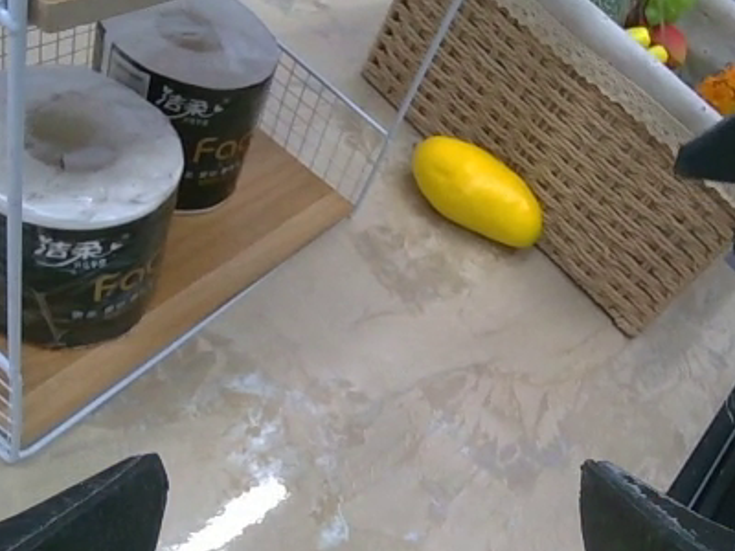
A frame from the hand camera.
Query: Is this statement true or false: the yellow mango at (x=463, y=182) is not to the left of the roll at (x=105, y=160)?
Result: true
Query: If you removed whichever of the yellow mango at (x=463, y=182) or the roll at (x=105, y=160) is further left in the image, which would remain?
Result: the yellow mango
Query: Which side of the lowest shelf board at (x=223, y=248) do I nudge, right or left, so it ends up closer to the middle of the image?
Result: left
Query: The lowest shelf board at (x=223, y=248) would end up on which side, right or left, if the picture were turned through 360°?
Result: left
